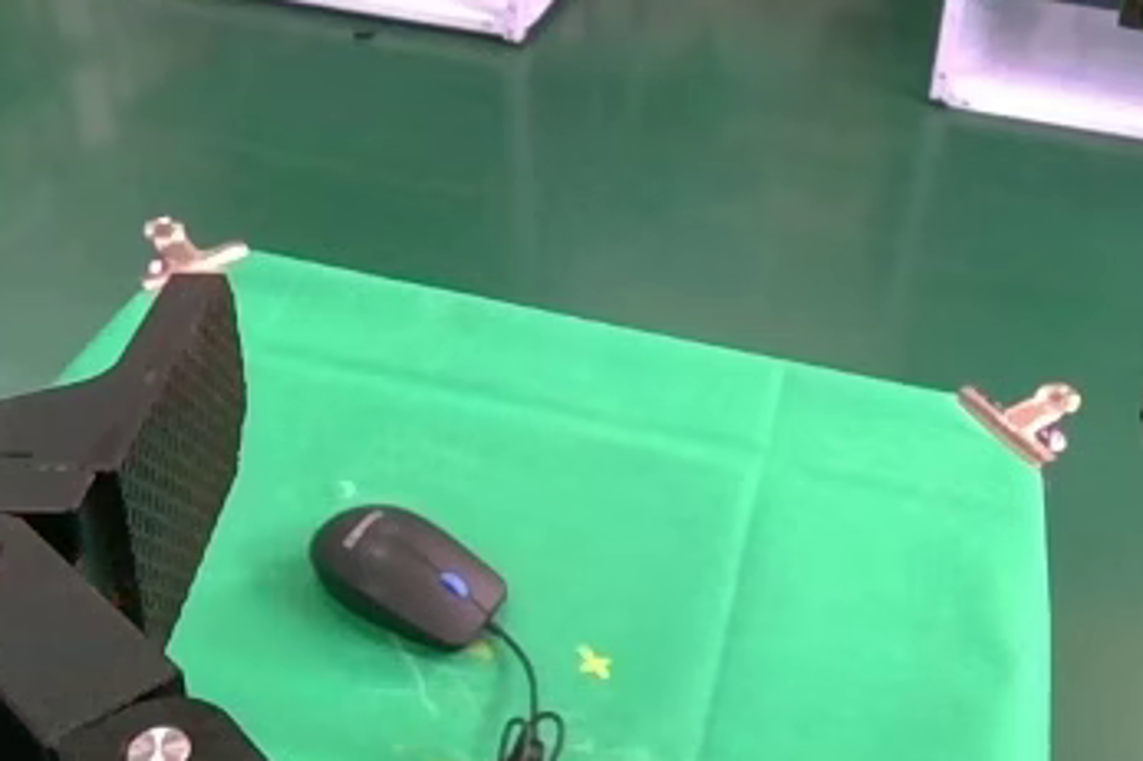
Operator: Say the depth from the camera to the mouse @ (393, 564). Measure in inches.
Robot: 26.4 in
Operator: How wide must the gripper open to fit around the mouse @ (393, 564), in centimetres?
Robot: 5.3 cm
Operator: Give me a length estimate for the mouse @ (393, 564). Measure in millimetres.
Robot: 91 mm
